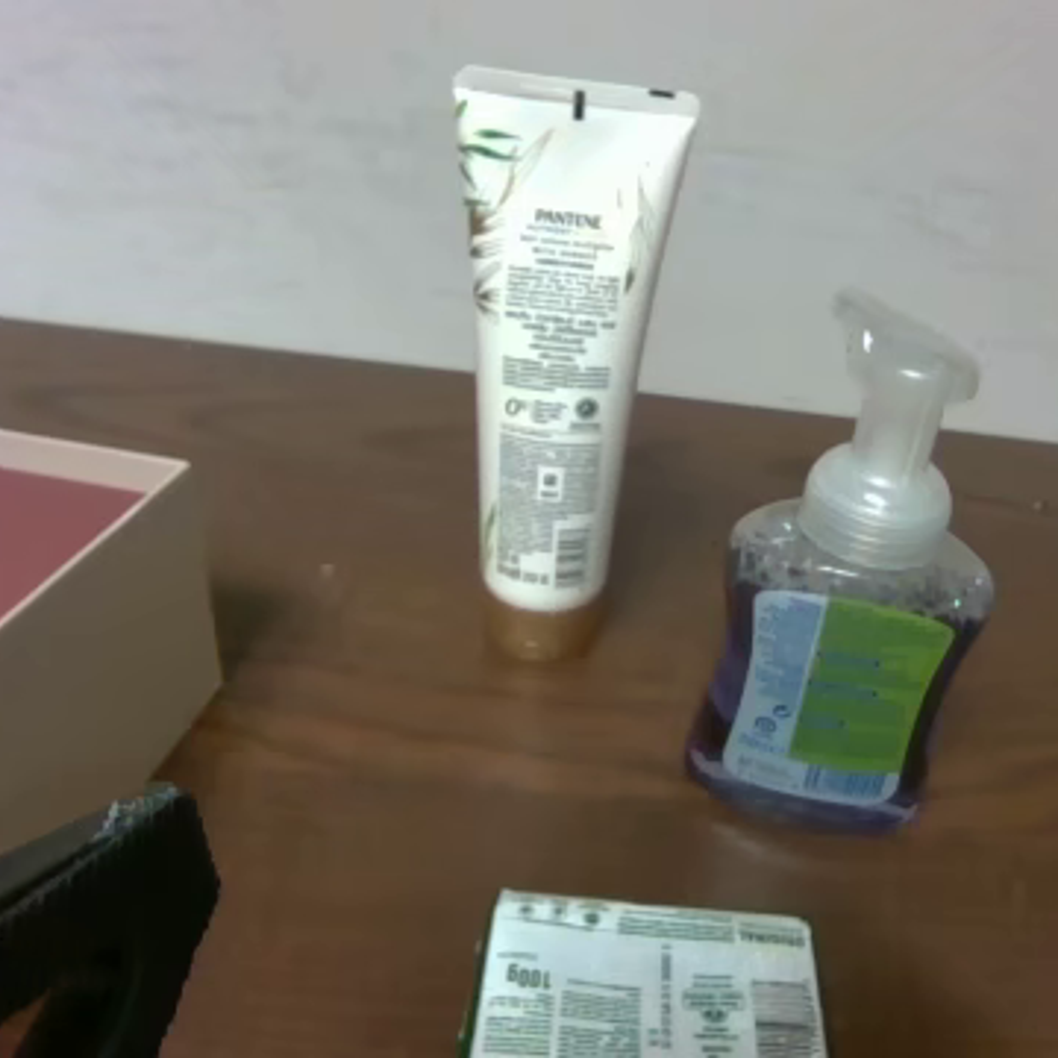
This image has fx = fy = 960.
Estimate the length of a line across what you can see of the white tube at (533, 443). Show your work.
Actual size ~ 20.9 cm
Edge pixels: (507, 652), (579, 80)
Size in pixels = sqrt((579 - 507)**2 + (652 - 80)**2) = 577 px
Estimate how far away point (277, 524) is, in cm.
43.9
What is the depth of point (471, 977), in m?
0.26
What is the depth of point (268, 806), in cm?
30.2
